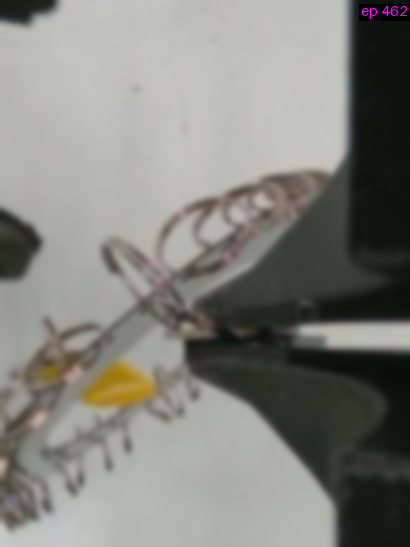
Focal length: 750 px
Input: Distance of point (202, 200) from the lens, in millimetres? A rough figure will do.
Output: roughly 399mm
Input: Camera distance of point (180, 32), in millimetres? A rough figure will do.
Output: roughly 442mm
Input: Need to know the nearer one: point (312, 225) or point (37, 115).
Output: point (312, 225)
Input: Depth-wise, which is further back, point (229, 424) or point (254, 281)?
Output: point (229, 424)
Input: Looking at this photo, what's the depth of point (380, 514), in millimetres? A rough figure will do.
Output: roughly 34mm
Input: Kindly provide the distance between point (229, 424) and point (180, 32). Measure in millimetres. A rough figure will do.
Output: roughly 229mm
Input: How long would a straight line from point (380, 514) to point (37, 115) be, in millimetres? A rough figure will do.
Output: roughly 399mm
